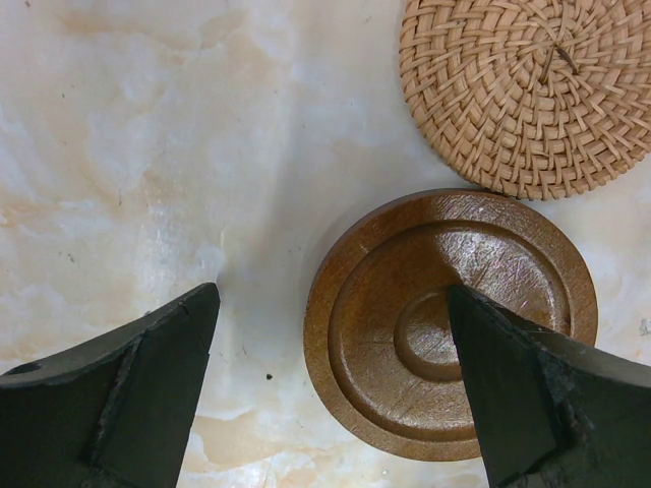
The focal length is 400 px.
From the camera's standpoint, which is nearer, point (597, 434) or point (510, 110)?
point (597, 434)

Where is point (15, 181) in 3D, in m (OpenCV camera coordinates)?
(-0.116, -0.023, 0.145)

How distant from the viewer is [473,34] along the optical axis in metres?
0.127

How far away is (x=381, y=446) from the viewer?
0.525ft

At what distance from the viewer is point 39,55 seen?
0.134 meters

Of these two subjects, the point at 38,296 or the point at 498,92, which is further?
the point at 38,296

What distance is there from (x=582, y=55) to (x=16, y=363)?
24.2 centimetres

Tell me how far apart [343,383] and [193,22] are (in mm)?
139

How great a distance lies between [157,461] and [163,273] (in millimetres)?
71

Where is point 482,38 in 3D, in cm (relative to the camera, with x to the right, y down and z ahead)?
(4.9, -6.7, 12.7)

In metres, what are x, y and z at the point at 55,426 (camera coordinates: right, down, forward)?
(-0.045, 0.030, 0.064)

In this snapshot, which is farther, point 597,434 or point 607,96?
point 607,96

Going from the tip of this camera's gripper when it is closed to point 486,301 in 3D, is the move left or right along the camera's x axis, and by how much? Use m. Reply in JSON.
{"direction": "right", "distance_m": 0.047}

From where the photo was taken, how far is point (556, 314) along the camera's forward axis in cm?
14.5

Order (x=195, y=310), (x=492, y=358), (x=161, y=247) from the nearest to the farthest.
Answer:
(x=492, y=358), (x=195, y=310), (x=161, y=247)

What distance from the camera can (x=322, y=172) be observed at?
14.3 cm

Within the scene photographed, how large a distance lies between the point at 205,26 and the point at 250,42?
0.051 feet

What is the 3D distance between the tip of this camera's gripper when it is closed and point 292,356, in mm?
33

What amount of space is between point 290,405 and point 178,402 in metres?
0.063

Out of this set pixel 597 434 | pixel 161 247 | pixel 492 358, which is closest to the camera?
pixel 597 434

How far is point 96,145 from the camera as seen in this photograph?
14.1cm

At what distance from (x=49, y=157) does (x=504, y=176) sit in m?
0.162

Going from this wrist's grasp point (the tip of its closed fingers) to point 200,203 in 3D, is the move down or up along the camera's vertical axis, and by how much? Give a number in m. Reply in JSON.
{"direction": "up", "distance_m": 0.034}

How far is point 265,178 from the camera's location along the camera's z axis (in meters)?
0.144

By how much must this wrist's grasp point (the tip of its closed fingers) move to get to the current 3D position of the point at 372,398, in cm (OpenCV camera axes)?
(1.5, 4.1, 0.6)

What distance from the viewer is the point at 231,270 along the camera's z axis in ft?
0.500

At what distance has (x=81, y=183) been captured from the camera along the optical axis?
14.5 centimetres
